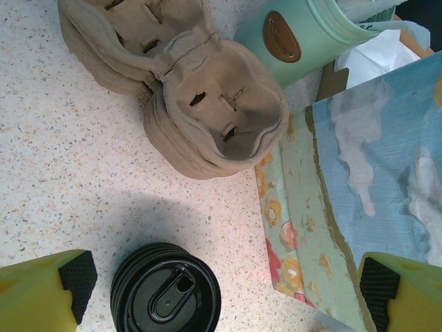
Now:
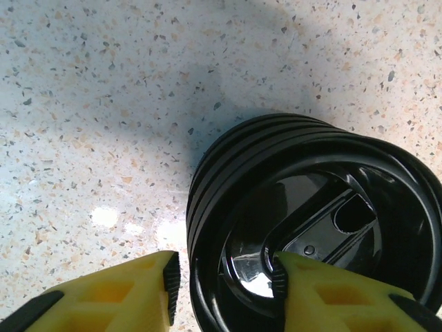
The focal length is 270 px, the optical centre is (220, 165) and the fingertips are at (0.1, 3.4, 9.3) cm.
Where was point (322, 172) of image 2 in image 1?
[170, 267]
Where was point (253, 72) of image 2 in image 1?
[144, 222]
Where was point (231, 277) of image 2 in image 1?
[133, 320]
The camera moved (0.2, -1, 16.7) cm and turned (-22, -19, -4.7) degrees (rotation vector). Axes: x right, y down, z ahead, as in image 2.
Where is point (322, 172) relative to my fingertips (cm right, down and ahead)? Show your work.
Same point in image 1: (170, 267)
Lens distortion: small
With the camera's turn undone = (170, 267) rotated by (22, 19, 4.7) degrees = (258, 157)
Parallax in x = 258 − 322 = -64 px
Pixels from centre = 258 − 220 = 38 px
Depth = (focal length × move right − pixels from centre × move ahead) / parallax = (270 × 0.2 − 38 × 16.7) / (-64) = (54 − 634.6) / (-64) = -580.6 / (-64) = 9.1 cm
Right of the camera = (x − centre x) × depth / focal length = (322 − 220) × 9.1 / 270 = 3.4 cm
Down from the camera = (y − centre y) × depth / focal length = (172 − 165) × 9.1 / 270 = 0.2 cm
Offset = (right, down, depth) − fingertips = (3.4, 0.2, 9.1) − (0.1, 3.4, 9.3) = (3.3, -3.2, -0.2) cm
If I closed now, would that point be between the fingertips? no
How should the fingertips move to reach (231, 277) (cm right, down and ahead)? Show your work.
Same point in image 1: (133, 320)
Lens distortion: small
With the camera's turn undone = (133, 320) rotated by (22, 19, 4.7) degrees = (224, 195)
Parallax in y = 195 − 277 = -82 px
Pixels from centre = 195 − 165 = 30 px
Depth = (focal length × move down − pixels from centre × move ahead) / parallax = (270 × (-1) − 30 × 16.7) / (-82) = (-270 − 501) / (-82) = -771 / (-82) = 9.4 cm
Right of the camera = (x − centre x) × depth / focal length = (231 − 220) × 9.4 / 270 = 0.4 cm
Down from the camera = (y − centre y) × depth / focal length = (277 − 165) × 9.4 / 270 = 3.9 cm
Offset = (right, down, depth) − fingertips = (0.4, 3.9, 9.4) − (0.1, 3.4, 9.3) = (0.3, 0.5, 0.1) cm
If I closed now, would that point be between the fingertips? yes
